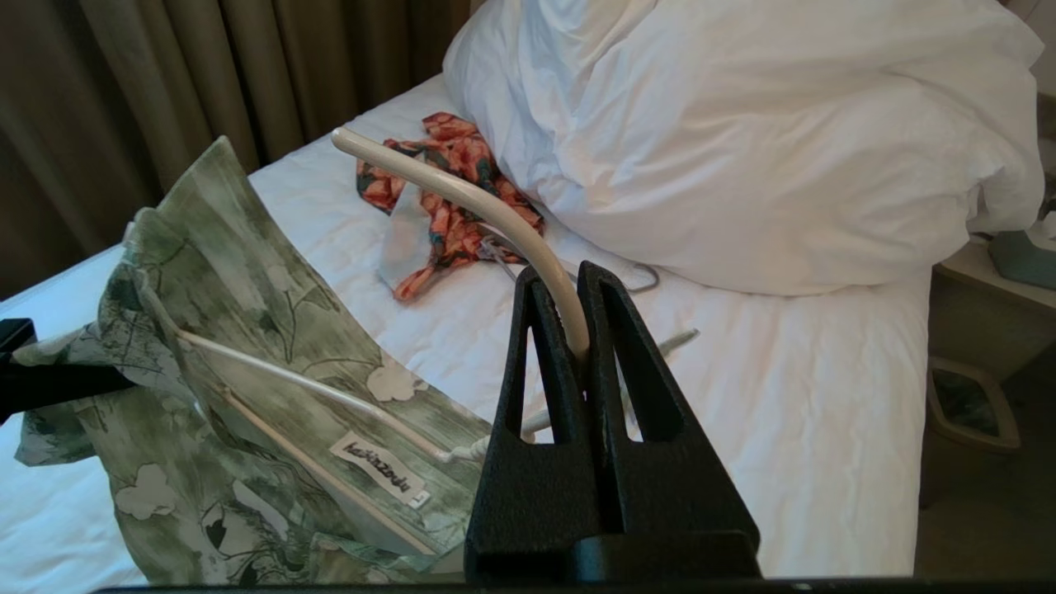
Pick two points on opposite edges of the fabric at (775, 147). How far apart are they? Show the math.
Actual size ≈ 89.1 cm
Edges: (491, 147), (1037, 147)
Size in pixels = 1037 - 491 = 546 px
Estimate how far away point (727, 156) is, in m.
0.768
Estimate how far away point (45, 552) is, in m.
0.520
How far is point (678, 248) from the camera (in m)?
0.838
